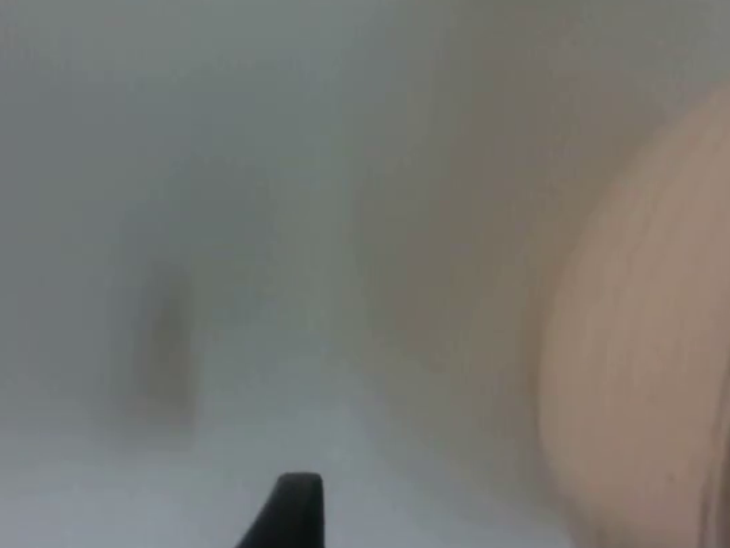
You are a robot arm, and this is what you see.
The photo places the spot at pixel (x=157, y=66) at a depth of 13.6 cm.
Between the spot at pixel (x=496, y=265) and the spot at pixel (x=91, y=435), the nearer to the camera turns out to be the spot at pixel (x=91, y=435).
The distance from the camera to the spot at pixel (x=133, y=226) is 13.8 cm.
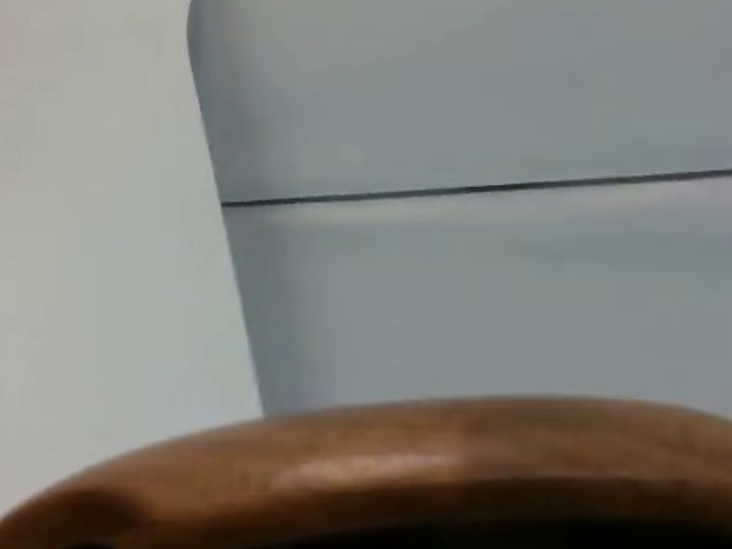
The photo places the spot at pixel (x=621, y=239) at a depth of 44.6 cm.
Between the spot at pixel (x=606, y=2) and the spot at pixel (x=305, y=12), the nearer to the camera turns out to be the spot at pixel (x=606, y=2).
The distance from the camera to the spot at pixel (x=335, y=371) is 55.4 cm.
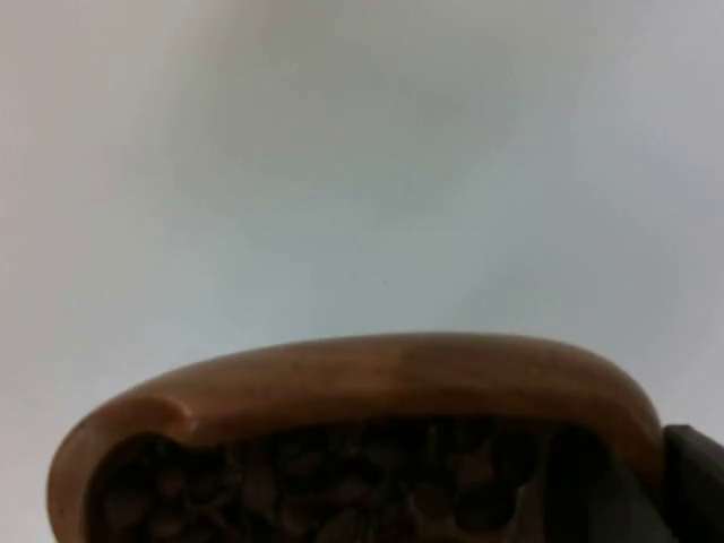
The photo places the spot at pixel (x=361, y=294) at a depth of 28.8 cm.
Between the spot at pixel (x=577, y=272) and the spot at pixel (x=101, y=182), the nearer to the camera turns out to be the spot at pixel (x=101, y=182).
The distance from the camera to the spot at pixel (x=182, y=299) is 27.4 cm.
